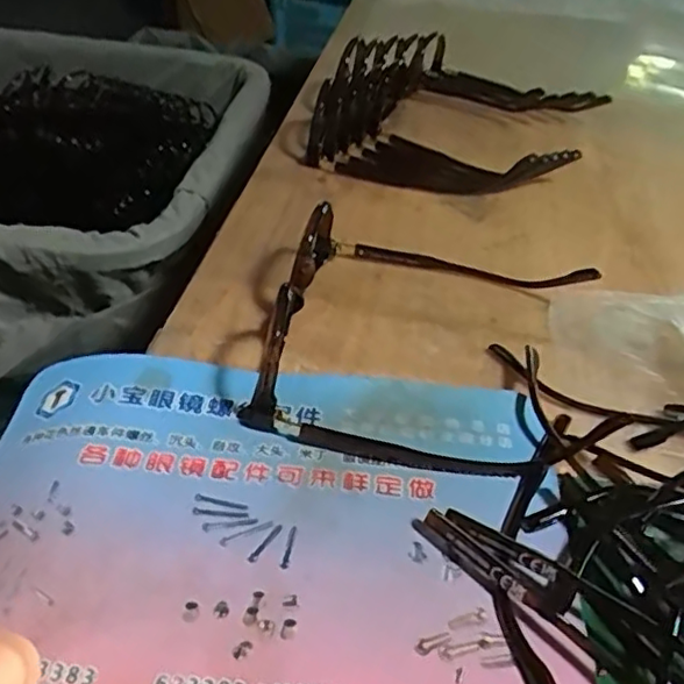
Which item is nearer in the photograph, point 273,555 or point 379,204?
point 273,555

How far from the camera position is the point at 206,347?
34.5 centimetres

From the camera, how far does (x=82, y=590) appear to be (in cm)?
23.9

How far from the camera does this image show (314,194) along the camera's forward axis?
45.6cm

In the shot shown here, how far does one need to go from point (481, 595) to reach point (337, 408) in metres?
0.101

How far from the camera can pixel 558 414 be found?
0.322m

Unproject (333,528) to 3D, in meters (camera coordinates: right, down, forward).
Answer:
(-0.003, 0.071, 0.267)

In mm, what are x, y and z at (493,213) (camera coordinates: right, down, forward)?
(96, -81, 442)

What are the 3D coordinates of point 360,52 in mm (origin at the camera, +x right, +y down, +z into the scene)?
(14, -220, 533)

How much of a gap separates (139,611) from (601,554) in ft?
0.555

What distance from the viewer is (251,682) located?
223 mm

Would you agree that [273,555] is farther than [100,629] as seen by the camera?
Yes

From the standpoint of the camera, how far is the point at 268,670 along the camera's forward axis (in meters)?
0.226

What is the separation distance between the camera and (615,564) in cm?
26.2

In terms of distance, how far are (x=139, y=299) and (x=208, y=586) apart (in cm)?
42.9

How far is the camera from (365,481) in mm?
284

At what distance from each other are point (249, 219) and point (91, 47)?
2.039ft

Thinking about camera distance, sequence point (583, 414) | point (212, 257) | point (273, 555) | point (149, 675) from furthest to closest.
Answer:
point (212, 257) > point (583, 414) > point (273, 555) > point (149, 675)

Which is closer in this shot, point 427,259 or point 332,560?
point 332,560

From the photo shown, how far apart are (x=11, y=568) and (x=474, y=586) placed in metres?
0.164

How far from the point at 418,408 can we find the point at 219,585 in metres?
0.116

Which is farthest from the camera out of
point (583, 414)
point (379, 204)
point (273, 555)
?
point (379, 204)

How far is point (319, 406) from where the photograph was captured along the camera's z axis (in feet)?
1.030
